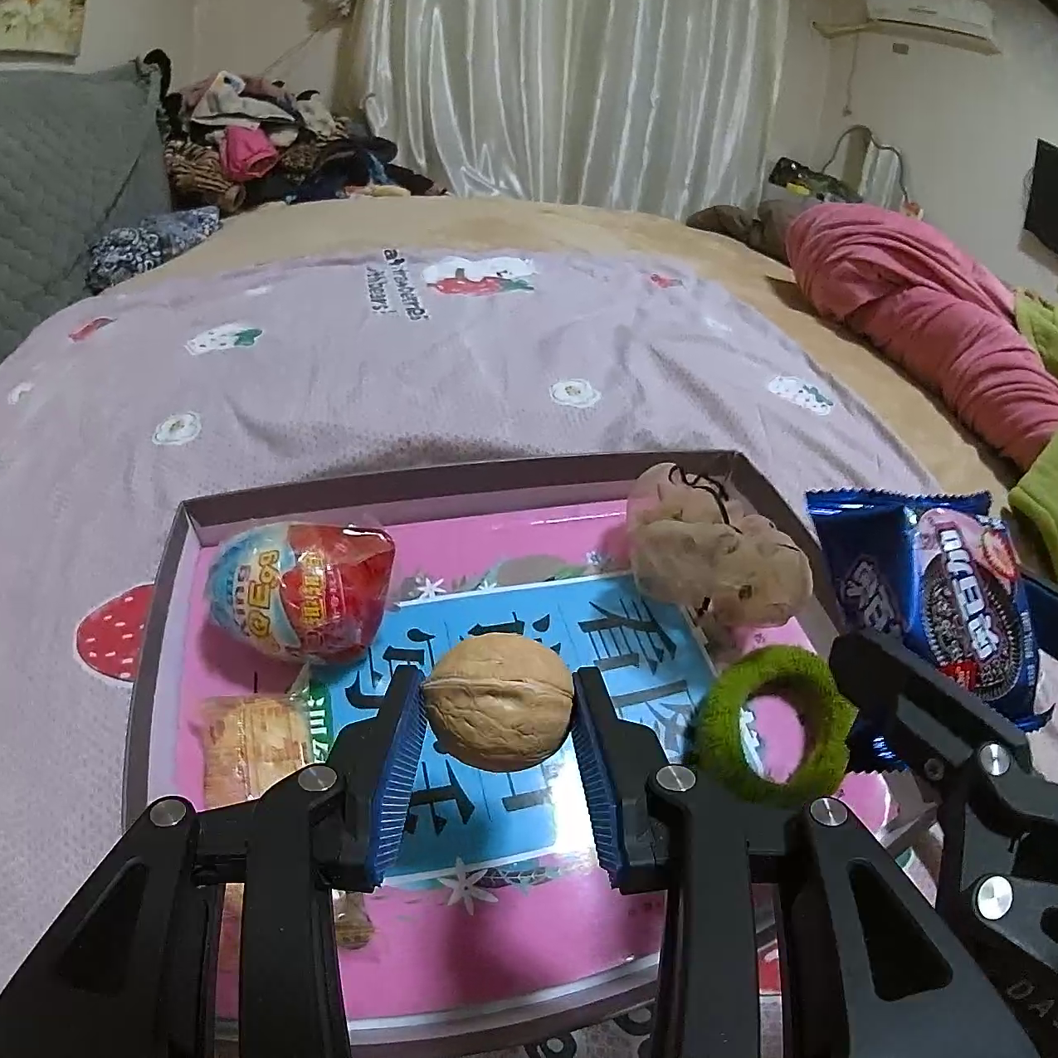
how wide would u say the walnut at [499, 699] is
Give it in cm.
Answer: I'd say 3.3 centimetres.
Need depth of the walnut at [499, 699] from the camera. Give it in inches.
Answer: 4.2 inches from the camera.
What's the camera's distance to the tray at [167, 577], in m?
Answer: That's 0.187 metres.
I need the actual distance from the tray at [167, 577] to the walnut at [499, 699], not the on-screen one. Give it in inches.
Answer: Around 6.6 inches.
